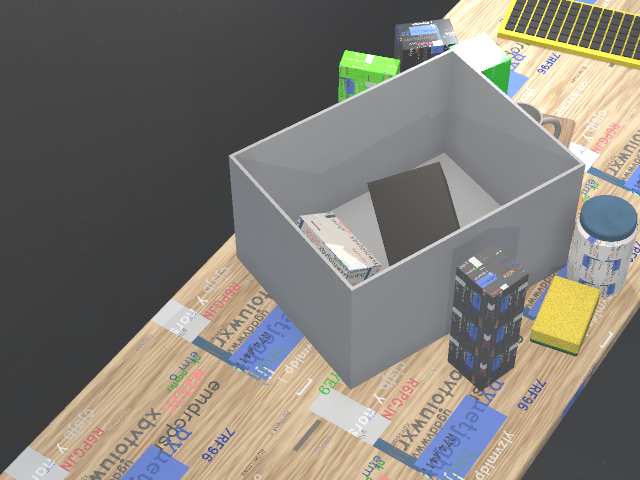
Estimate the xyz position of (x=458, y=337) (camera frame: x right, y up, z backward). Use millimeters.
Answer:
(192, -135, -1974)

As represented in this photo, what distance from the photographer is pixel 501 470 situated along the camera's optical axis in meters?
1.92

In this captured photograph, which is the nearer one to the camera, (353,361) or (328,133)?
(353,361)

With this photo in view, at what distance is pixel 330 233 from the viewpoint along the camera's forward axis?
2082 mm

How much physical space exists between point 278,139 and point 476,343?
406 mm

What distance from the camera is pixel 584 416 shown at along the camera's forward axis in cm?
302.1

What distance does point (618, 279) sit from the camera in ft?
6.84

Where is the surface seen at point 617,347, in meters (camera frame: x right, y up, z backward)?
(0.657, -0.237, -3.141)

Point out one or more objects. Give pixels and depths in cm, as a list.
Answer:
- jar [603, 244]: 202.0 cm

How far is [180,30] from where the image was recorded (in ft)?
7.60

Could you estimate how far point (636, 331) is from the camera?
3.17 meters

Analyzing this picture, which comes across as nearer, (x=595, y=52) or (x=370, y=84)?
(x=370, y=84)

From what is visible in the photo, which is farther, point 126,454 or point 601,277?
point 601,277

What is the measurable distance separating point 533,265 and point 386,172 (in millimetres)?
300

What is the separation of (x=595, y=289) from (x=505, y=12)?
67.2 cm

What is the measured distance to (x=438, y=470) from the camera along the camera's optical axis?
191.7 centimetres

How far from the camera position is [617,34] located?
248.5cm

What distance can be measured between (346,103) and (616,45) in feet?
2.05
